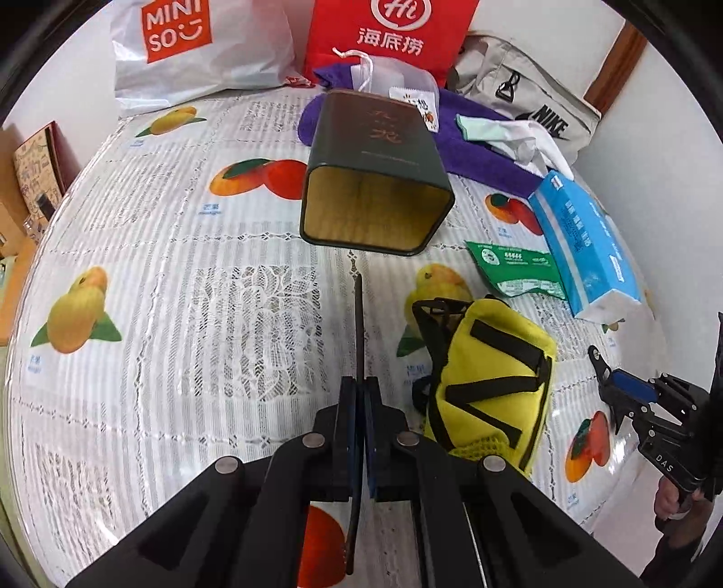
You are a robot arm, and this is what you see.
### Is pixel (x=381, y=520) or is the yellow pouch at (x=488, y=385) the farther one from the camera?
yellow pouch at (x=488, y=385)

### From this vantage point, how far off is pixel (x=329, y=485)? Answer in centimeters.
6.6

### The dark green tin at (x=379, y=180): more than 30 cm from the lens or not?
No.

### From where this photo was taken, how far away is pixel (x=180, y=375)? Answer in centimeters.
11.8

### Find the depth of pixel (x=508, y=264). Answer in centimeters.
19.7

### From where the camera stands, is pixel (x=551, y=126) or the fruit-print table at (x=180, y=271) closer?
fruit-print table at (x=180, y=271)

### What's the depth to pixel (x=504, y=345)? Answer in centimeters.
14.3

